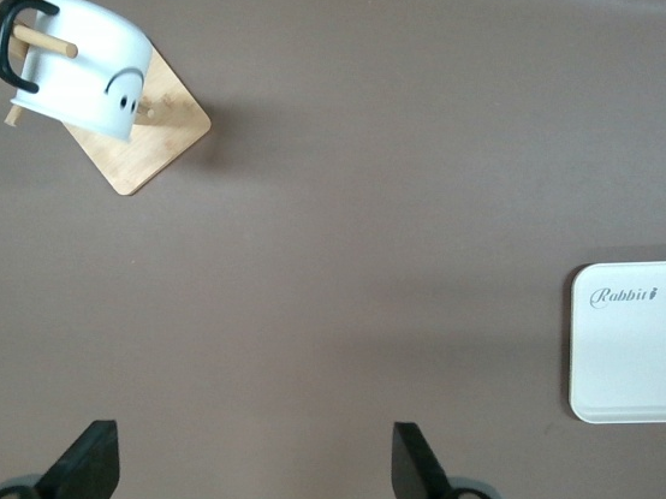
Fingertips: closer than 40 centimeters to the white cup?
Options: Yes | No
Yes
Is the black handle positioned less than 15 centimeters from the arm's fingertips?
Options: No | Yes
No
